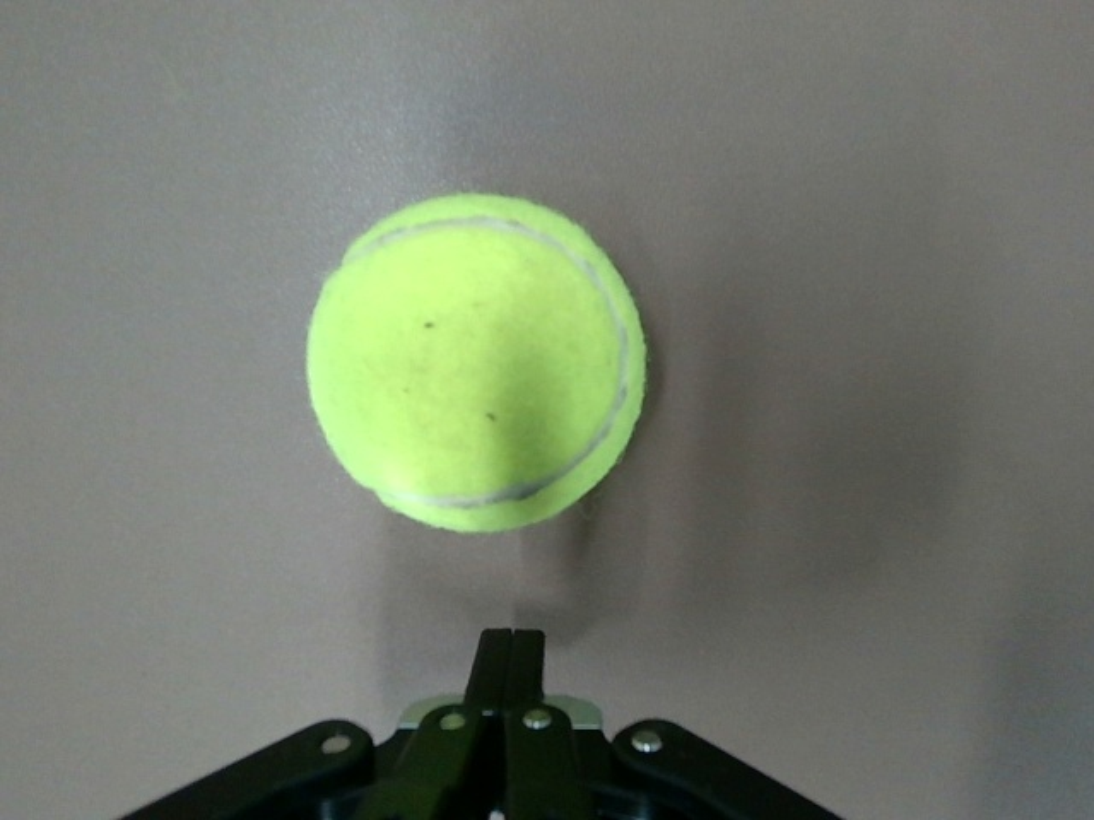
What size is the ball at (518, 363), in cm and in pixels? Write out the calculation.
Actual size ≈ 6.4 cm
Edges: (305, 363), (646, 363)
Size in pixels = 646 - 305 = 341 px
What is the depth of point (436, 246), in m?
0.112
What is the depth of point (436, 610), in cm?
16.6
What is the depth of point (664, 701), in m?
0.169
